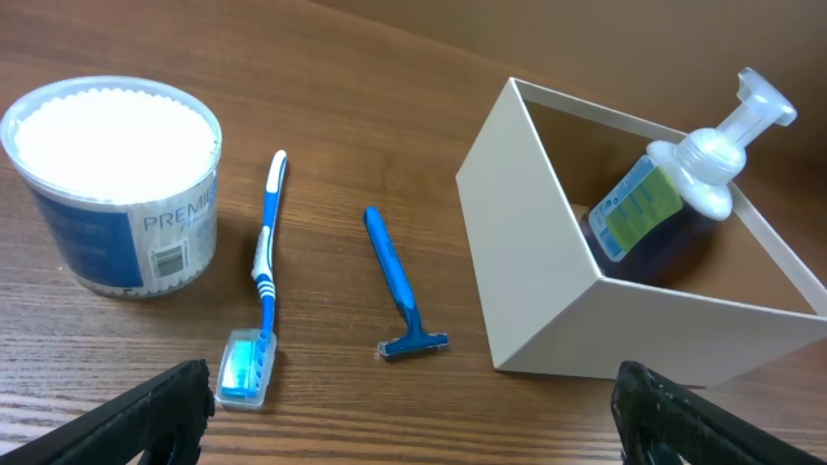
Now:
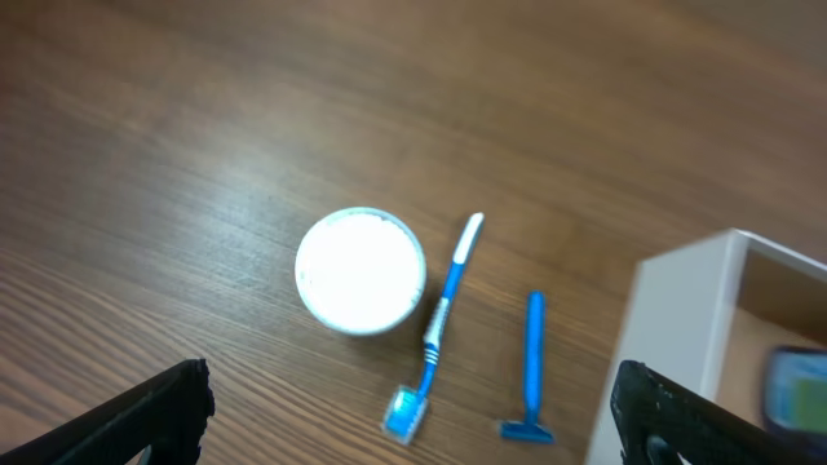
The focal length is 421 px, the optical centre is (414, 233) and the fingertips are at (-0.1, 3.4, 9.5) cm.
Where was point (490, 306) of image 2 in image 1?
[323, 234]
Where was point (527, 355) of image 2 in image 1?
[383, 259]
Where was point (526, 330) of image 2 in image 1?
[371, 236]
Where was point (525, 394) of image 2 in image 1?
[397, 300]
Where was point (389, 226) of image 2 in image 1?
[169, 102]
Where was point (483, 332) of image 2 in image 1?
[325, 259]
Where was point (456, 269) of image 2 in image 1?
[271, 197]
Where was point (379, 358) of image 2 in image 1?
[191, 318]
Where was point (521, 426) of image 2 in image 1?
[408, 337]
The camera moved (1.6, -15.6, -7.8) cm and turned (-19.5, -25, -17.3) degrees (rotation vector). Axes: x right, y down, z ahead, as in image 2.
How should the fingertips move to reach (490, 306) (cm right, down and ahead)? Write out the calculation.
In image 1: (323, 234)
Lens distortion: small
Corrected for the turn = (323, 234) rotated by (19.5, 25, 17.3) degrees = (536, 84)
Shift in y = 84 - 306 = -222 px
Pixels from centre = 84 - 233 = -149 px
Depth = (focal length * move down - pixels from centre * move ahead) / shift = (421 * (-15.6) - (-149) * (-7.8)) / (-222) = (-6567.6 - 1162.2) / (-222) = -7729.8 / (-222) = 34.8 cm
Right of the camera = (x - centre x) * depth / focal length = (490 - 414) * 34.8 / 421 = 6.3 cm
Down from the camera = (y - centre y) * depth / focal length = (306 - 233) * 34.8 / 421 = 6.0 cm
Offset = (right, down, depth) - fingertips = (6.3, 6.0, 34.8) - (-0.1, 3.4, 9.5) = (6.4, 2.6, 25.3) cm
Between the fingers? no
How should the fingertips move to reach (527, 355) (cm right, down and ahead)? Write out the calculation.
In image 1: (383, 259)
Lens distortion: small
Corrected for the turn = (383, 259) rotated by (19.5, 25, 17.3) degrees = (592, 128)
Shift in y = 128 - 355 = -227 px
Pixels from centre = 128 - 233 = -105 px
Depth = (focal length * move down - pixels from centre * move ahead) / shift = (421 * (-15.6) - (-105) * (-7.8)) / (-227) = (-6567.6 - 819) / (-227) = -7386.6 / (-227) = 32.5 cm
Right of the camera ≈ 8.9 cm
Down from the camera ≈ 9.5 cm
Offset = (right, down, depth) - fingertips = (8.9, 9.5, 32.5) - (-0.1, 3.4, 9.5) = (9.0, 6.1, 23.0) cm
Between the fingers? no
